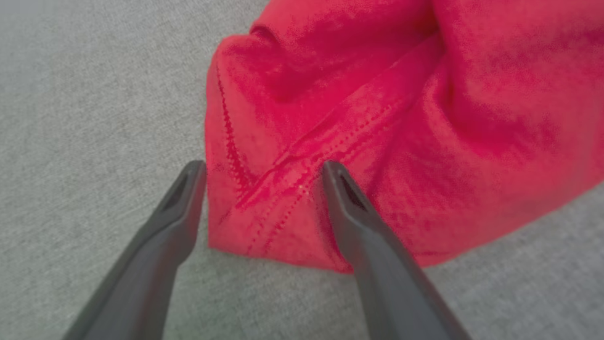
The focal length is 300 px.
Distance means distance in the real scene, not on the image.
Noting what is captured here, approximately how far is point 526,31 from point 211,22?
4.92 inches

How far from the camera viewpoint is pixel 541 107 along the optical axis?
0.084 metres

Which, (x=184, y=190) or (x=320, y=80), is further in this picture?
(x=320, y=80)

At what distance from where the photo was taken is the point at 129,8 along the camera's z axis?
15.8cm

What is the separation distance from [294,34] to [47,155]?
124mm

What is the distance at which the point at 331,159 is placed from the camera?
0.104 metres

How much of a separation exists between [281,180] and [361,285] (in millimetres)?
40

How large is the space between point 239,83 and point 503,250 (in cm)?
10.1

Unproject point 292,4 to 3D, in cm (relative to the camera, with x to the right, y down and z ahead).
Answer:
(-0.3, -5.7, 9.9)

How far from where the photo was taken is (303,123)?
11.2cm

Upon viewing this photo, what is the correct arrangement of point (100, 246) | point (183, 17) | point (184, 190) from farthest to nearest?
1. point (183, 17)
2. point (100, 246)
3. point (184, 190)

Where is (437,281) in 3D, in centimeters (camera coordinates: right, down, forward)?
(4.0, 3.3, 9.5)

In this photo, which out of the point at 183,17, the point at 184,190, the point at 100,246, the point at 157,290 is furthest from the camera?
the point at 183,17

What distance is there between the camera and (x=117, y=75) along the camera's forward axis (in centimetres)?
13.8

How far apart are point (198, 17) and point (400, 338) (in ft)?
0.506

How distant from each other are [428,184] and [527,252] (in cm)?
3.7

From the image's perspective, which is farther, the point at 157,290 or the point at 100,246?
the point at 100,246

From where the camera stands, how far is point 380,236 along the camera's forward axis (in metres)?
0.076

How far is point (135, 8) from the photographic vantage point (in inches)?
6.17

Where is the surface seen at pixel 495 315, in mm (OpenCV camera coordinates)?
(55, 41, 91)

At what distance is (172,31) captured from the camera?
5.63 inches

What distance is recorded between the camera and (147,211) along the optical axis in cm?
11.1

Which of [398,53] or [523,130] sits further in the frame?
[398,53]
